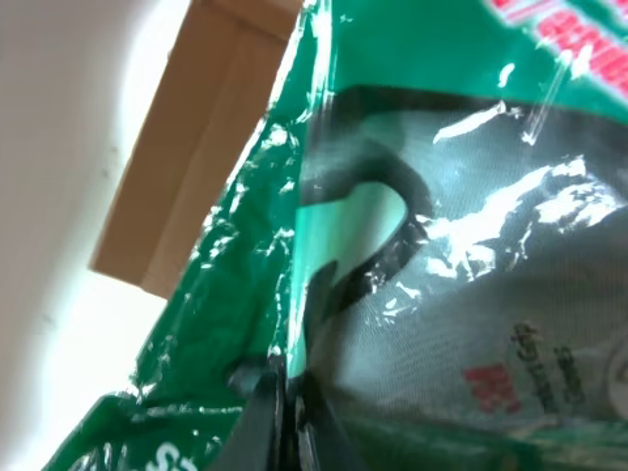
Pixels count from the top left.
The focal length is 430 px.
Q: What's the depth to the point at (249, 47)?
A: 107.0 cm
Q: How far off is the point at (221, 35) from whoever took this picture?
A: 105.6 cm
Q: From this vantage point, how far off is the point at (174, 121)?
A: 112.0 cm
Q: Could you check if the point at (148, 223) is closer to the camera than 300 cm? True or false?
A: True
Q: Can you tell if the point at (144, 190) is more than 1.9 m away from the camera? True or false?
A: False
